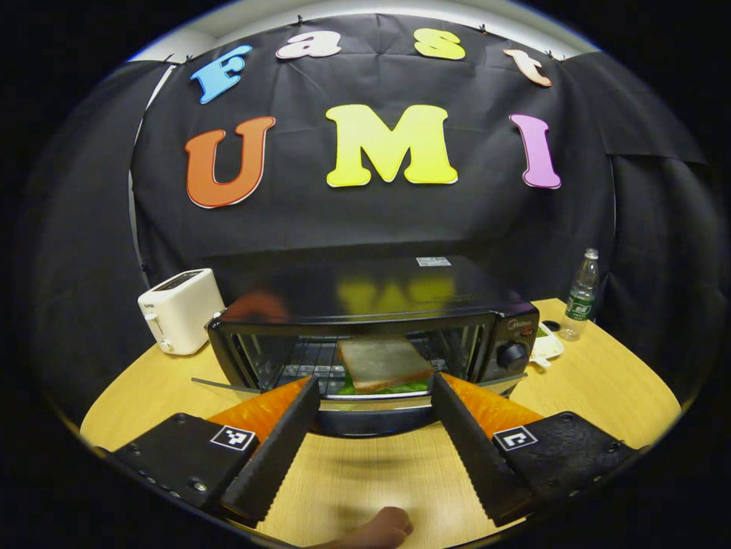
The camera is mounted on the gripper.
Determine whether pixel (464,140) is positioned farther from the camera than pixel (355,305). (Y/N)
Y
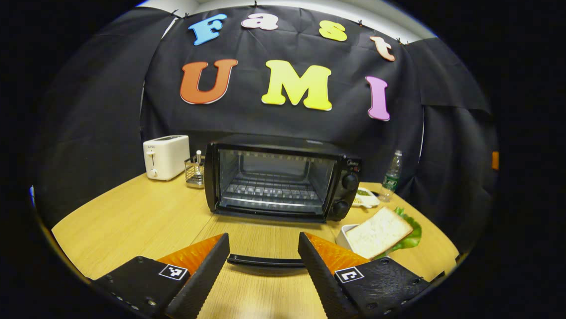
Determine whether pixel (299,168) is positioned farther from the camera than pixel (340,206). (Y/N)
Y
